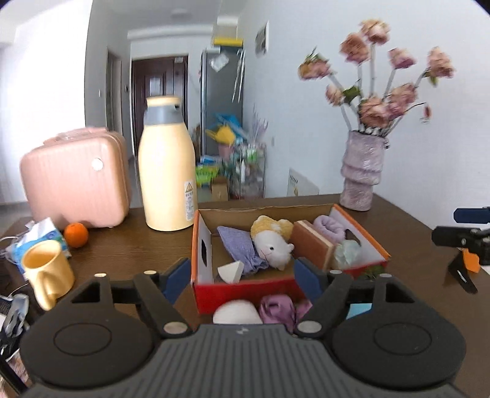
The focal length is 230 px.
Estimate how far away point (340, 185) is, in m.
1.104
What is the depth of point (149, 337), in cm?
5.2
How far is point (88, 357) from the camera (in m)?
0.038
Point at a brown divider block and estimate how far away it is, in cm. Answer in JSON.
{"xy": [312, 245], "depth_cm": 40.1}
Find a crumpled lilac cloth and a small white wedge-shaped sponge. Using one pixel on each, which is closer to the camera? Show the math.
Crumpled lilac cloth: pixel (242, 245), depth ≈ 42.5 cm
Small white wedge-shaped sponge: pixel (230, 272), depth ≈ 36.9 cm
Comparison: 36.9 < 42.5
Closer to the camera: small white wedge-shaped sponge
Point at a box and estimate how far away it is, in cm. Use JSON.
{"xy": [245, 288], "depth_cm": 29.2}
